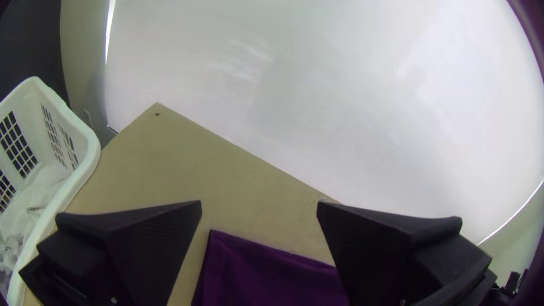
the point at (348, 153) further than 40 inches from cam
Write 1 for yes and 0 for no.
0
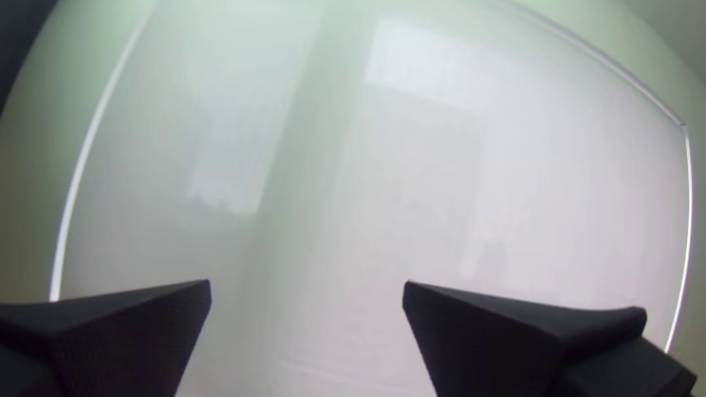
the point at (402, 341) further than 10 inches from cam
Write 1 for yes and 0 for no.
1
